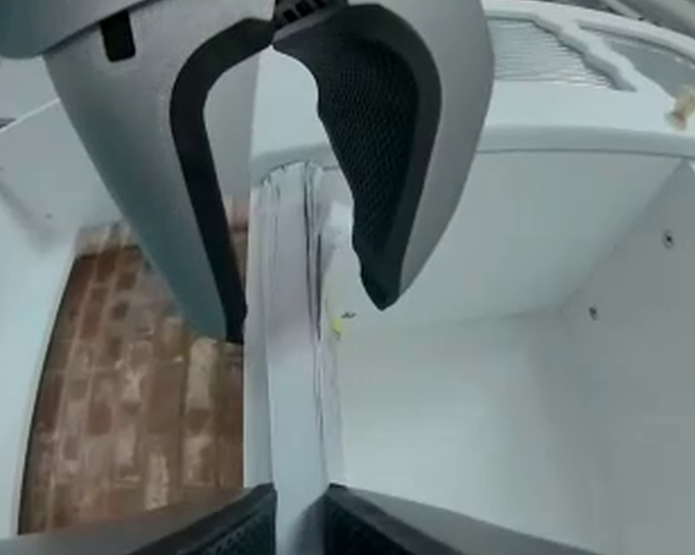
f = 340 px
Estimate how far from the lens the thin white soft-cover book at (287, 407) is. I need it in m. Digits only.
0.103
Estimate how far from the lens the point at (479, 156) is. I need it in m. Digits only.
0.201
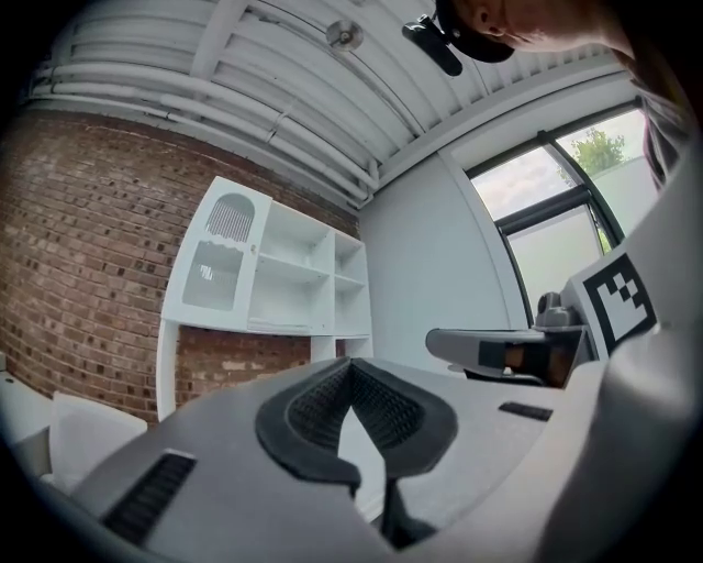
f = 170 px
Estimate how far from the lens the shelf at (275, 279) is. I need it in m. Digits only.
0.931
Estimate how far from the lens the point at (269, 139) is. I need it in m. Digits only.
0.916
